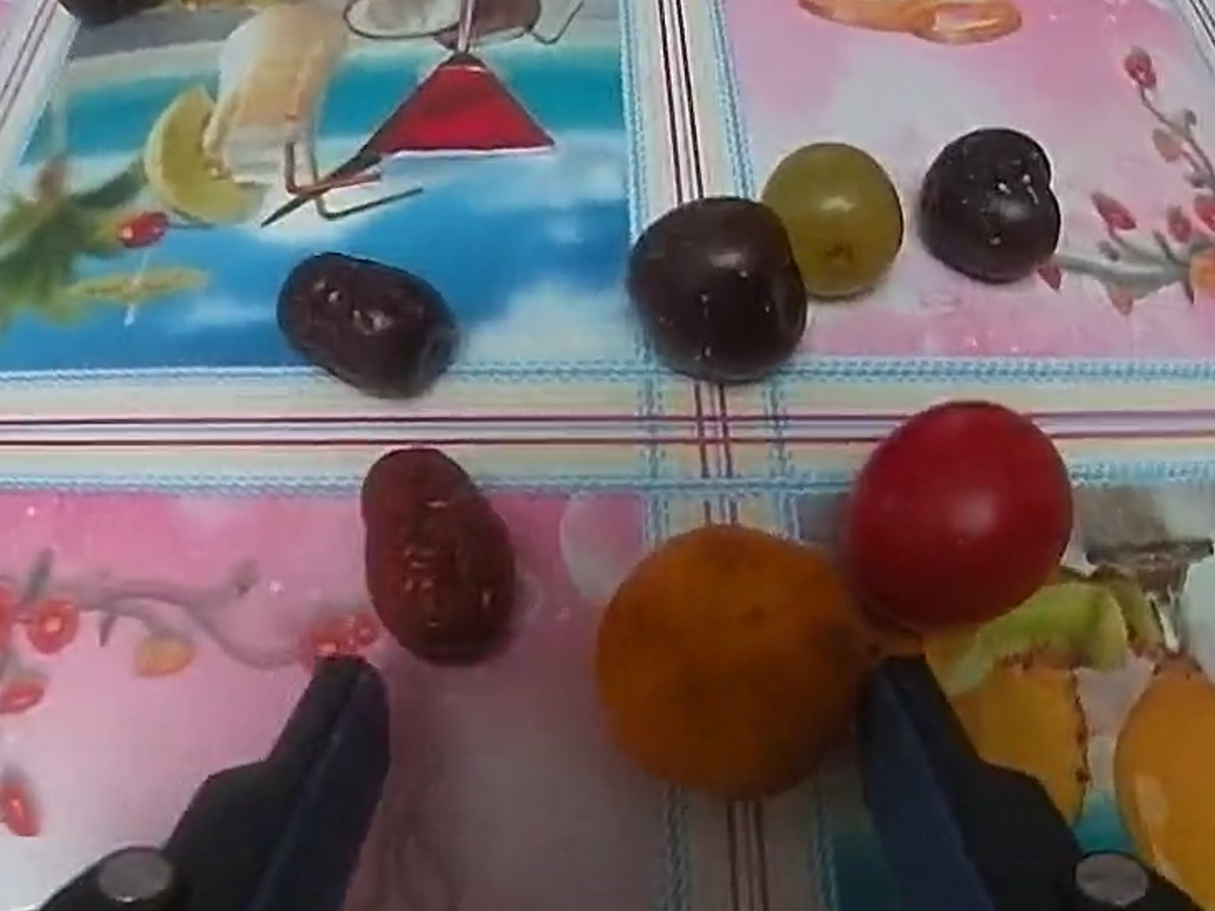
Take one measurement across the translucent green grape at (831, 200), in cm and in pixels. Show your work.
Actual size ≈ 2.5 cm
Opposite edges: (804, 147), (876, 286)
Apparent size = √((876 - 804)² + (286 - 147)²) = 157 px
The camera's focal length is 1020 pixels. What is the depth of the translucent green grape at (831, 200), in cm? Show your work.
Distance from the camera = focal length · actual size / apparent size = 1020 · 2.5 / 157 = 16.2 cm
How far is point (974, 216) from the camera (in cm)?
15.8
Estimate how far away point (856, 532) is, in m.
0.128
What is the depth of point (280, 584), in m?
0.136
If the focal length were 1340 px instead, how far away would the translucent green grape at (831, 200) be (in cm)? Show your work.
Distance from the camera = focal length · actual size / apparent size = 1340 · 2.5 / 157 = 21.3 cm
